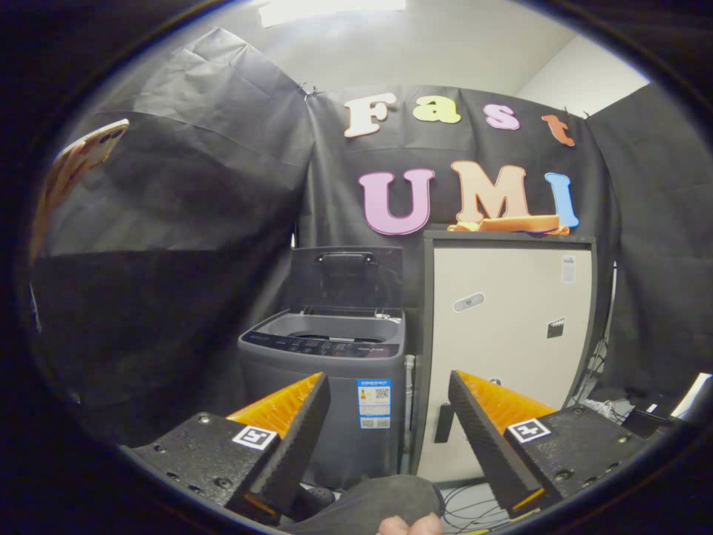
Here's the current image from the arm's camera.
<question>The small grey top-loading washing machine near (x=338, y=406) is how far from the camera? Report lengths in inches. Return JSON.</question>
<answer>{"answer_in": 16.2}</answer>
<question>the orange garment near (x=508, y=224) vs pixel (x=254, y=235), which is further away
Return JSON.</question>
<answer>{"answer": "pixel (x=254, y=235)"}</answer>
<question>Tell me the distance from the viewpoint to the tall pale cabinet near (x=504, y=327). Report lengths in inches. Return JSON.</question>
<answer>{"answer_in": 14.3}</answer>
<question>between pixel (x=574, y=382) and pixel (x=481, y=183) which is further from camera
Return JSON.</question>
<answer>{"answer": "pixel (x=481, y=183)"}</answer>
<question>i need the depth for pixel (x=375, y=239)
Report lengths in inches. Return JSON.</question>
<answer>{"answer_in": 37.1}</answer>
